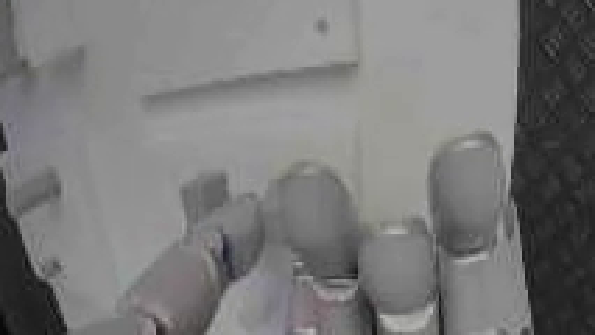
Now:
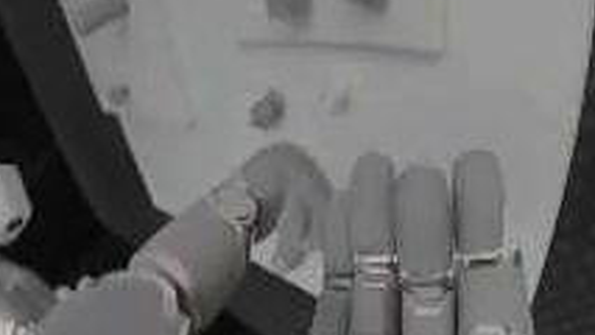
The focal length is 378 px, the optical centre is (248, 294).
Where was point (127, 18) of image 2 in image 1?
[60, 200]
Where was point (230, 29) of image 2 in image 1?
[158, 235]
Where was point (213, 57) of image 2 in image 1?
[142, 256]
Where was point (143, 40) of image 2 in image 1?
[76, 227]
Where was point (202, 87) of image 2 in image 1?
[132, 281]
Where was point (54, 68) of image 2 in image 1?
out of view
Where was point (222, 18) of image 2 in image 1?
[150, 223]
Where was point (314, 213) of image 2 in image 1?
out of view
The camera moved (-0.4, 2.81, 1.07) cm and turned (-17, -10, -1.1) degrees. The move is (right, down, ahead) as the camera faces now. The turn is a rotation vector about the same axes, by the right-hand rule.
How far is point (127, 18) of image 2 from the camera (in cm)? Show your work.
In image 1: (60, 200)
Lens distortion: too large to triangulate
Estimated depth ≈ 23.3 cm
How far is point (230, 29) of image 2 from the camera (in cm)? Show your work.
In image 1: (158, 235)
Lens distortion: too large to triangulate
Estimated depth ≈ 18.9 cm
